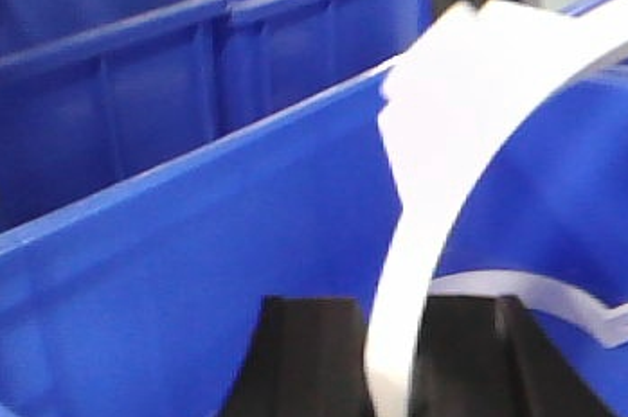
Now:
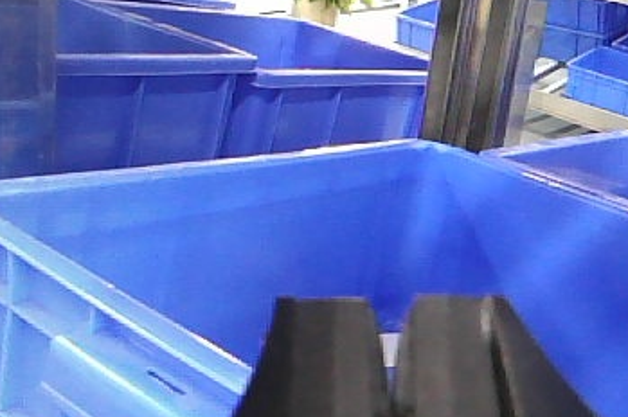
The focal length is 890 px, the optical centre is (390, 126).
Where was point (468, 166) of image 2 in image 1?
hidden
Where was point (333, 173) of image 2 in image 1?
[319, 126]
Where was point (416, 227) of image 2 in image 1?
hidden
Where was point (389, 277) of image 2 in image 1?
hidden
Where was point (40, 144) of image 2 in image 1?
out of view
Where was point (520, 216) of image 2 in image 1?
[545, 115]
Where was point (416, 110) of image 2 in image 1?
out of view
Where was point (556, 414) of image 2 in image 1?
on the gripper
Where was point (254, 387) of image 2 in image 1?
on the gripper
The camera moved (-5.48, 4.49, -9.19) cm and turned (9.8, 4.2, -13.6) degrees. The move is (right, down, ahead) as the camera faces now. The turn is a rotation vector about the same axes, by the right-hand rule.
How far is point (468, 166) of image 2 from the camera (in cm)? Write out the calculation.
In image 1: hidden, so can't triangulate
Depth by eye ~ 72.6 cm
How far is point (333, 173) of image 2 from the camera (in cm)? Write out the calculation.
In image 1: (319, 126)
Lens distortion: small
Corrected for the turn = (319, 126) rotated by (-9.8, -4.2, 13.6) degrees = (236, 254)
Shift in x = 236 - 333 = -97 px
Pixels from centre = 236 - 390 = -154 px
Depth = (focal length * move right - pixels from centre * move ahead) / shift = (890 * (-5.48) - (-154) * (-9.19)) / (-97) = (-4877.2 - 1415.26) / (-97) = -6292.46 / (-97) = 64.9 cm
